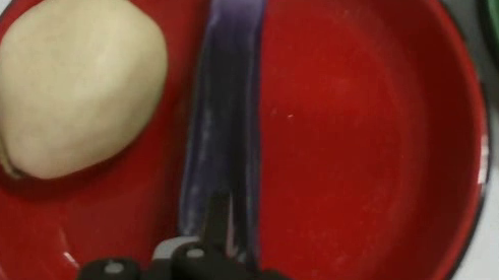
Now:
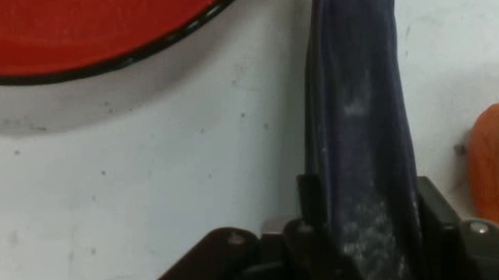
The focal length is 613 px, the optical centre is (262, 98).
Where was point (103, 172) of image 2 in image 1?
out of view
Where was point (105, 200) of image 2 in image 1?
out of view
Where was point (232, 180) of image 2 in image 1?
out of view
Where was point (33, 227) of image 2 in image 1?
out of view
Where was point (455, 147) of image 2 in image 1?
out of view
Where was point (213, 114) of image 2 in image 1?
out of view
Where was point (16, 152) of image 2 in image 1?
out of view
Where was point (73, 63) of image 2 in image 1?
out of view
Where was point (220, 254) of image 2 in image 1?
on the gripper
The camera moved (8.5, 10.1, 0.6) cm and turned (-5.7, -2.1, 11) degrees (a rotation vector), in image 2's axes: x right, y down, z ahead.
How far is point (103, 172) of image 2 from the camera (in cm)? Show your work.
Same point in image 1: out of view, so can't triangulate
Depth by eye ≈ 26.5 cm
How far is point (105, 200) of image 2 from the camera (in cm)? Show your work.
Same point in image 1: out of view, so can't triangulate
Depth by eye ≈ 26.1 cm
